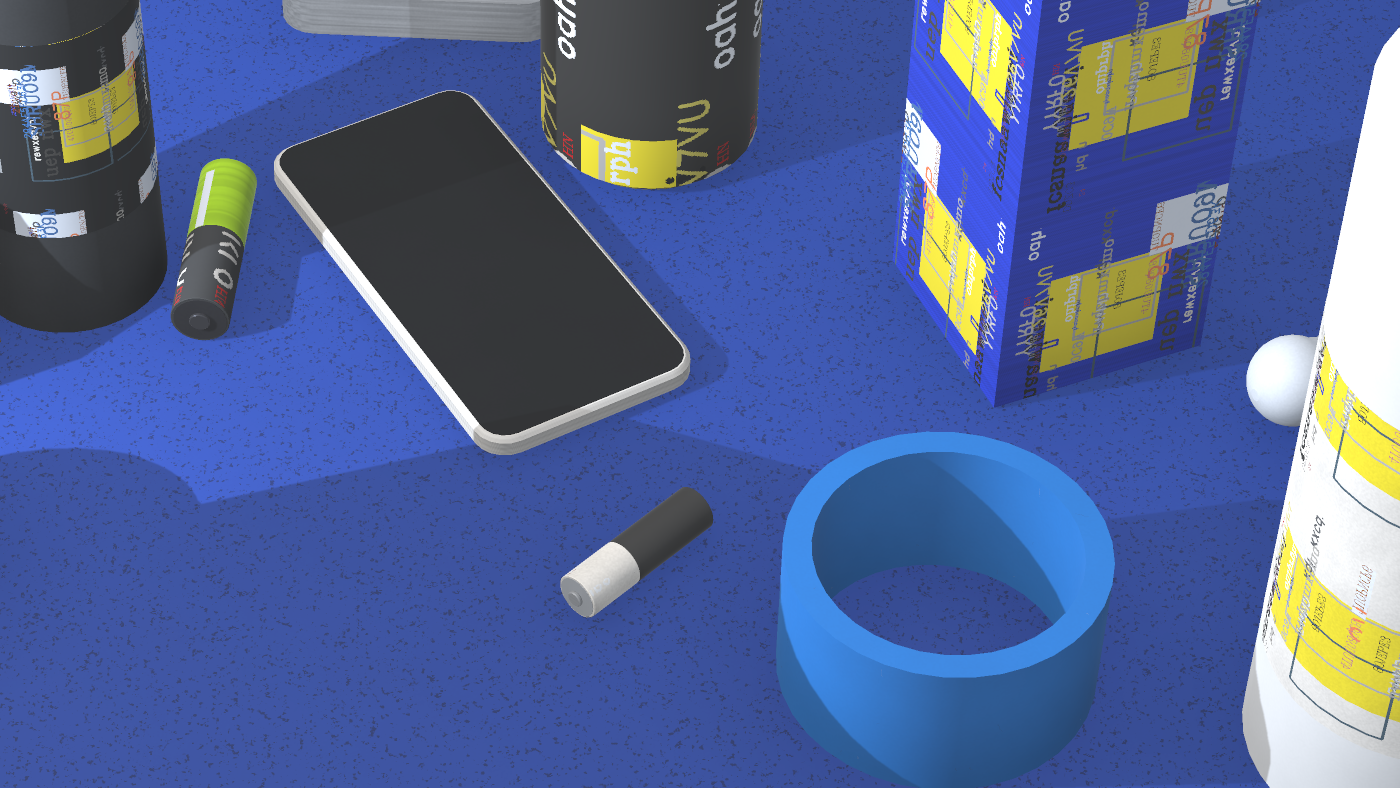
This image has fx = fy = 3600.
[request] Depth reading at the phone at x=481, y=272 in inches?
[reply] 44.4
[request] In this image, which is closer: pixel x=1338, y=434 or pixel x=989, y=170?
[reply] pixel x=1338, y=434
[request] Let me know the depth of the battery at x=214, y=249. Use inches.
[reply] 44.0
